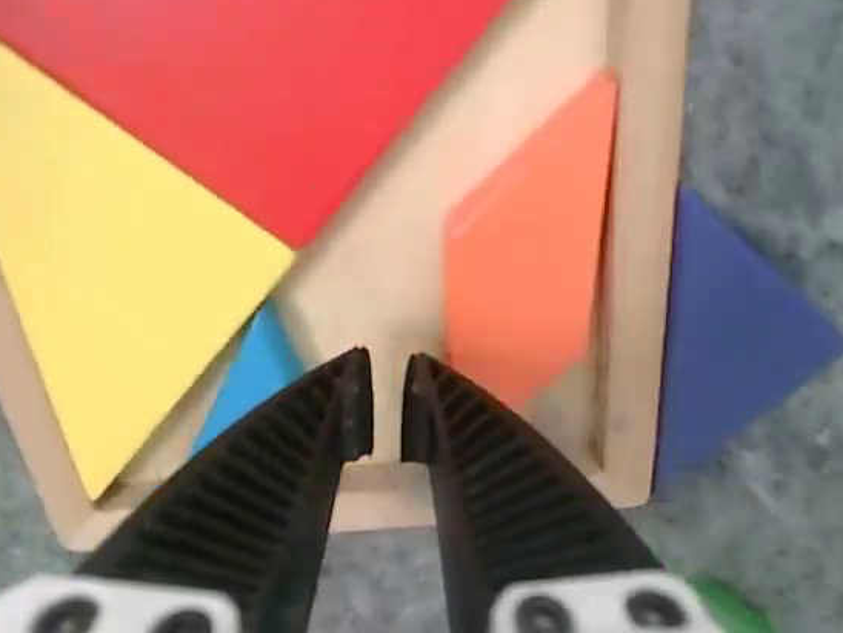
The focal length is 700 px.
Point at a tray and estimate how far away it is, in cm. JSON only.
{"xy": [645, 125], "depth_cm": 11.9}
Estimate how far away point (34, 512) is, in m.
0.157
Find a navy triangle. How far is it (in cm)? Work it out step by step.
Location: (737, 333)
Edge pixels: (666, 341), (837, 355)
Apparent size = sqrt((837 - 666)^2 + (355 - 341)^2) = 172 px
Physical size: about 3.4 cm
Distance from the camera = focal length * physical size / apparent size = 700 * 3.4 / 172 = 13.8 cm
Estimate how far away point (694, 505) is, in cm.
16.1
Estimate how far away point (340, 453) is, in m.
0.113
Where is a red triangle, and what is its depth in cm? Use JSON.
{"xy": [277, 48], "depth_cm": 11.2}
